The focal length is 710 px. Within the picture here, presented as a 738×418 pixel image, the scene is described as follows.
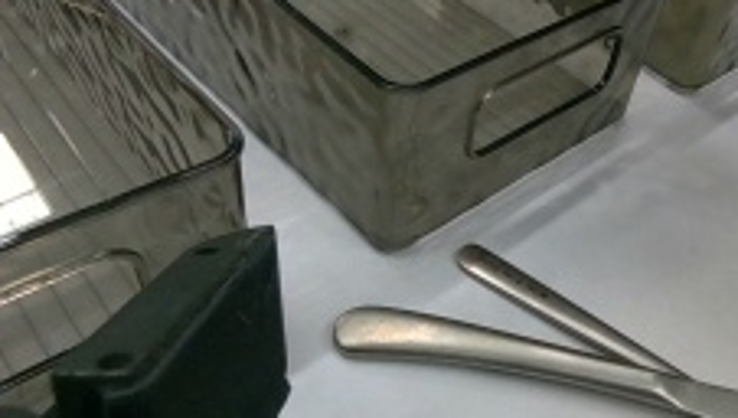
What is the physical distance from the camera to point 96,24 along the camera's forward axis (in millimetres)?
258

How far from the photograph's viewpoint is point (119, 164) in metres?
0.295

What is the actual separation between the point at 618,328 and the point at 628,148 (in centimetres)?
10.3

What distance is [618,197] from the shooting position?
0.290 m

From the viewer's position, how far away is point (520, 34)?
36.4 cm

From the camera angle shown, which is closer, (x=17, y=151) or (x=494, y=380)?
(x=494, y=380)

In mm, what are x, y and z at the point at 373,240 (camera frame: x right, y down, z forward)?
(3, 11, 265)

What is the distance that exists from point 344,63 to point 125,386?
16.8cm

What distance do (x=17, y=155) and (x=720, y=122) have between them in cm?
30.7

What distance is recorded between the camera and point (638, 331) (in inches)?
9.54

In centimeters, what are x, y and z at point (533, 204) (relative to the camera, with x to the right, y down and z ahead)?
(6.8, -0.2, 28.6)

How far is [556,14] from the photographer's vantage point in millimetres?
338

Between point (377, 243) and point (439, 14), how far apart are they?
17.0 cm

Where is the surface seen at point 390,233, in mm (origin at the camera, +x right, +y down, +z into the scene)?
(9, 9, 257)

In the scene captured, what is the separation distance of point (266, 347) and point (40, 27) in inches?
11.80

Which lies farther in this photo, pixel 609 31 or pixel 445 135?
pixel 609 31

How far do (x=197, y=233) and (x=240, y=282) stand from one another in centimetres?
11.8

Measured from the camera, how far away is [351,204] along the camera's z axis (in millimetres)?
265

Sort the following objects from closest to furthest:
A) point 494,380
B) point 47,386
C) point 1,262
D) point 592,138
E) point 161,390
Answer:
point 161,390, point 1,262, point 47,386, point 494,380, point 592,138

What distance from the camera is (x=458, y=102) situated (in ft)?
0.751

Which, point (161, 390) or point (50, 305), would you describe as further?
point (50, 305)

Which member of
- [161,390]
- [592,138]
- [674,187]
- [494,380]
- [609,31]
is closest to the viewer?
[161,390]

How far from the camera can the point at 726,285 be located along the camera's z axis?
257mm
